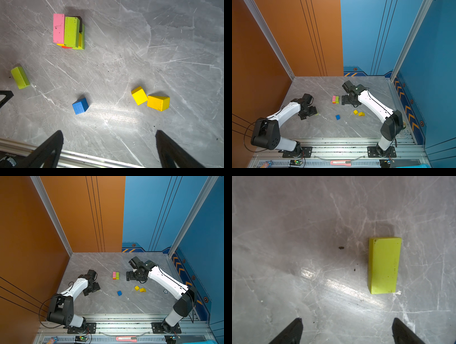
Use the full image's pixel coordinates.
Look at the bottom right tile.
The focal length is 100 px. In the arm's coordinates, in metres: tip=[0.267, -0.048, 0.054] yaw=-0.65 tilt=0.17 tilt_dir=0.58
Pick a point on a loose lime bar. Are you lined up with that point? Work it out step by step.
Loose lime bar: at (384, 265)
Where the gripper would land: (344, 295)
Error right in the image ≈ 0.044 m
Error up in the image ≈ 0.043 m
Image right, in the arm's axes = (cos(yaw), sin(yaw)) = (cos(-0.65), sin(-0.65)) = (0.796, -0.605)
Image up, in the arm's axes = (-sin(yaw), cos(yaw)) = (0.605, 0.796)
Move = error right × image right + error up × image up = 0.044 × (0.796, -0.605) + 0.043 × (0.605, 0.796) = (0.061, 0.008) m
Target = tip + move = (0.267, -0.048) + (0.061, 0.008) = (0.328, -0.040) m
Length of the move = √(0.061² + 0.008²) = 0.062 m
Lined up (within 0.02 m)? 0.062 ≥ 0.02, so no
